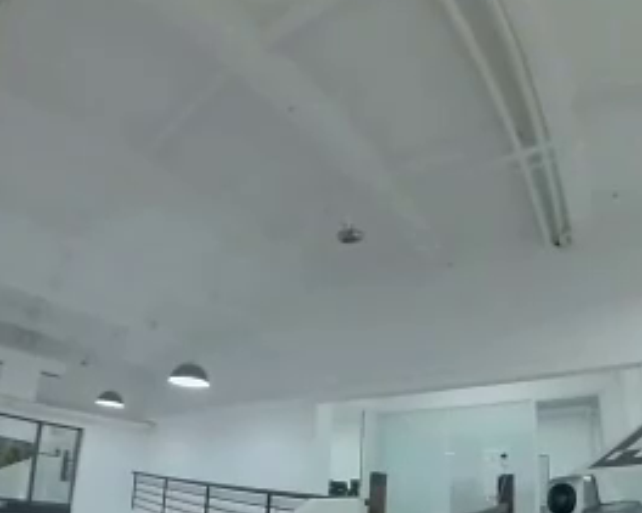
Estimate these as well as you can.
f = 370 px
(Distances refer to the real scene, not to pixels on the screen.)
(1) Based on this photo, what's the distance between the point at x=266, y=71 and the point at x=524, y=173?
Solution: About 1.98 meters
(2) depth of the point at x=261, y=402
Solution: About 4.80 meters
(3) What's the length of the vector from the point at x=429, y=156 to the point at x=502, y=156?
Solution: About 0.56 meters
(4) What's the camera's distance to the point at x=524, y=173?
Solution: About 2.75 meters
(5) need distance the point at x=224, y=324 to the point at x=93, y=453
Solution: About 3.84 meters
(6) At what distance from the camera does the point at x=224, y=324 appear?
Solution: About 5.63 meters
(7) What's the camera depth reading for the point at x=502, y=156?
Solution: About 2.79 meters
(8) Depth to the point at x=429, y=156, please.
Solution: About 2.96 meters
